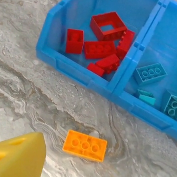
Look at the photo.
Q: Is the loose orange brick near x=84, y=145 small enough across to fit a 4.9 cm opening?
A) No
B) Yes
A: B
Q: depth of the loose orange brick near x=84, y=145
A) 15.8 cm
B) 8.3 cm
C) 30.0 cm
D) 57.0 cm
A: C
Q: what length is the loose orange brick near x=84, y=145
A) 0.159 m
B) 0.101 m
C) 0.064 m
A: C
